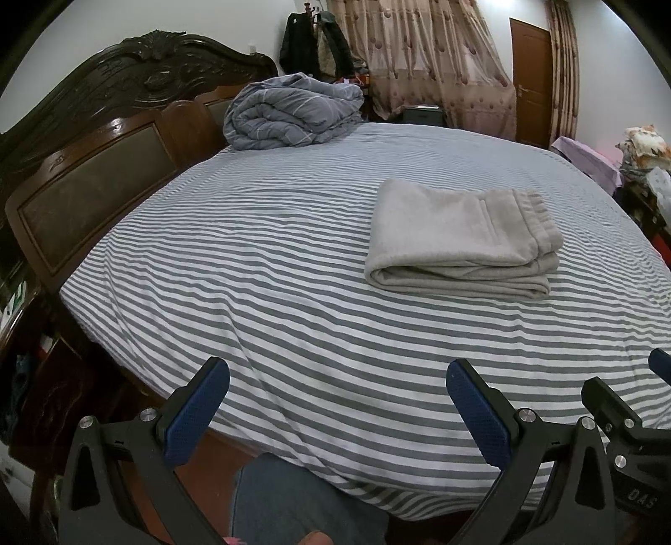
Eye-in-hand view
| the spot at pixel x=347, y=477 distance from viewpoint | 190 mm |
| range to the spot at pixel x=280, y=140 | 916 mm |
| distance camera to the spot at pixel x=336, y=497 | 184 mm |
| the spot at pixel x=490, y=87 distance from lens | 2018 mm |
| the spot at pixel x=489, y=107 observed depth | 2213 mm |
| the spot at pixel x=545, y=343 depth from viewpoint | 229 mm |
